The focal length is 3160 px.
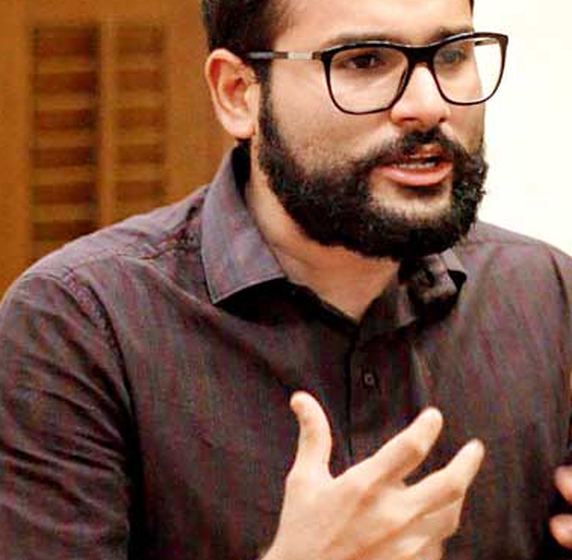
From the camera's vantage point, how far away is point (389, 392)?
303cm

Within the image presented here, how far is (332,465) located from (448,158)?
310 millimetres

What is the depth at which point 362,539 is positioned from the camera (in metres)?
2.30

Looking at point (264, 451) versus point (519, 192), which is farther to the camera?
point (519, 192)

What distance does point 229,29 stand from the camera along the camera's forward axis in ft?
10.5

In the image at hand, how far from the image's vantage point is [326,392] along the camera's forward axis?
2.98m

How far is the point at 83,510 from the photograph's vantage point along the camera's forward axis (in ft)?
8.96

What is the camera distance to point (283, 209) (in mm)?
3083

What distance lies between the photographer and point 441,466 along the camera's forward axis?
122 inches

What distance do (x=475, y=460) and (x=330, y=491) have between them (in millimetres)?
117

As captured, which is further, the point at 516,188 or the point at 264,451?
the point at 516,188

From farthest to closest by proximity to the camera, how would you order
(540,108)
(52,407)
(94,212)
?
(94,212) > (540,108) > (52,407)

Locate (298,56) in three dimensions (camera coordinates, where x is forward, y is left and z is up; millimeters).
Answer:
(2989, -12, 211)

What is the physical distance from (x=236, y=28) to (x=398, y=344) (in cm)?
36

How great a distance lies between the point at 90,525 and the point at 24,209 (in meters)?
2.86

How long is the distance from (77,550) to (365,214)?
0.44 m

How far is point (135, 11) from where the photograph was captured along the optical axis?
18.0 ft

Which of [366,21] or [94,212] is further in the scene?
[94,212]

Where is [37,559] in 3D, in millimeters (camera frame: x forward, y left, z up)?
(2689, 212, -237)

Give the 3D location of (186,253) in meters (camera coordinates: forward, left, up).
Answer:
(3.06, 0.10, 0.03)

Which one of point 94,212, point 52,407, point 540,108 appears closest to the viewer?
point 52,407

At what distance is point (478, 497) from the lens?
3.07 m

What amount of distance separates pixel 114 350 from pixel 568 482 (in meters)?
0.52
